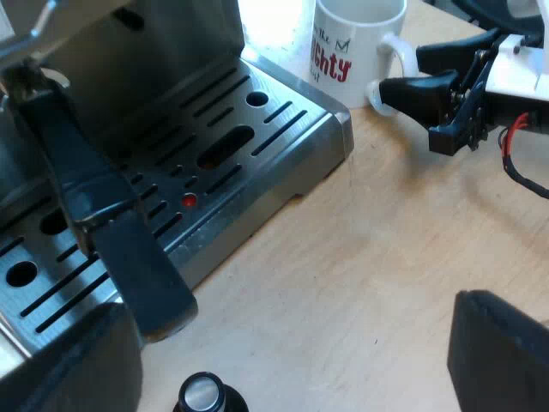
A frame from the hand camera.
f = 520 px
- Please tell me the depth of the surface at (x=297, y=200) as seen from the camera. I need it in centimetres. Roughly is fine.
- about 44 centimetres
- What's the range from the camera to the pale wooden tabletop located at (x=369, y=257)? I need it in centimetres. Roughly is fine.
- about 41 centimetres
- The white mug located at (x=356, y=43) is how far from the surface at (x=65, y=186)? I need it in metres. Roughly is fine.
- about 0.32 metres
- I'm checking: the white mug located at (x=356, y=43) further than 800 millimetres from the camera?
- no
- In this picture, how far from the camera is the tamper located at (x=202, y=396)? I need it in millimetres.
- about 277 millimetres
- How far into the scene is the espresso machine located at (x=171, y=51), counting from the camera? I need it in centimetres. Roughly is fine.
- about 41 centimetres
